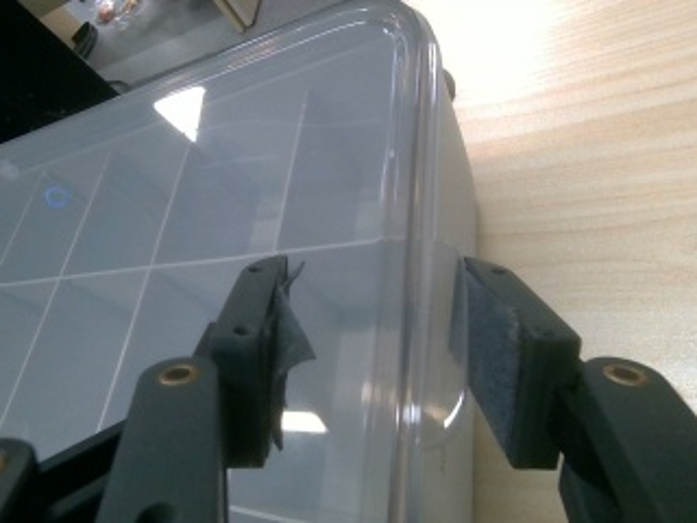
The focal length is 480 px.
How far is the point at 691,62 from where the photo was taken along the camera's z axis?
187 millimetres

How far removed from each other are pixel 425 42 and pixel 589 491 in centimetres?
11.4

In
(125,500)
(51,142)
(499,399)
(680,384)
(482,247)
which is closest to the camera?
(125,500)

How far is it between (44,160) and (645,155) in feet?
0.966

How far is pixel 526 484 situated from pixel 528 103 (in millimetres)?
155

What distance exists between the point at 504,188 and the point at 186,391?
17.1 cm

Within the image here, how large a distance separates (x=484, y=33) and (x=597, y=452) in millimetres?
228

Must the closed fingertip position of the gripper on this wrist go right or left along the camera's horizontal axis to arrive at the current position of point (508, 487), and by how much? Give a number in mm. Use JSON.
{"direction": "right", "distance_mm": 49}

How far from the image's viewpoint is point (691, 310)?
0.156 meters

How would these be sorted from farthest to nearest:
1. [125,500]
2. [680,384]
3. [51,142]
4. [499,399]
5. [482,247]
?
[51,142], [482,247], [680,384], [499,399], [125,500]

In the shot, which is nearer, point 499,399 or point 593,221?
point 499,399

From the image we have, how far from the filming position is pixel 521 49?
0.740 ft

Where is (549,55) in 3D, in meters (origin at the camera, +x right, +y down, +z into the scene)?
(0.091, -0.093, 0.217)

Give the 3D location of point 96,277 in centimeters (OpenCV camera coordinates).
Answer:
(-11.3, 0.7, 20.8)

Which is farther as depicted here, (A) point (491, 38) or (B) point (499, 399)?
(A) point (491, 38)

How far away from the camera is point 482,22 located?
243mm

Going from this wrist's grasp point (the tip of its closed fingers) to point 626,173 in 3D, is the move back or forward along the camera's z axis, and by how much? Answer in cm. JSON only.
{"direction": "forward", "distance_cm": 6.9}

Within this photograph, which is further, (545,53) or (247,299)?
(545,53)

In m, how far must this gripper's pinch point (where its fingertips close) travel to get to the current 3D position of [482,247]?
0.099

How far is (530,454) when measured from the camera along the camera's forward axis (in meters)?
0.077

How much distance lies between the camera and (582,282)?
0.174 meters

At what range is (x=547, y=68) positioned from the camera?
21.5 cm

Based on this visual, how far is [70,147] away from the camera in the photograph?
0.251 meters

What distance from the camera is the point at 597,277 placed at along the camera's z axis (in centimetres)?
17.3

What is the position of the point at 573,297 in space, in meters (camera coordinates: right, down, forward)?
(0.081, 0.013, 0.174)

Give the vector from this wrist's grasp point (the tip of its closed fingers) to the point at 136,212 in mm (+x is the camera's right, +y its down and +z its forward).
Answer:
(-101, -29, 99)
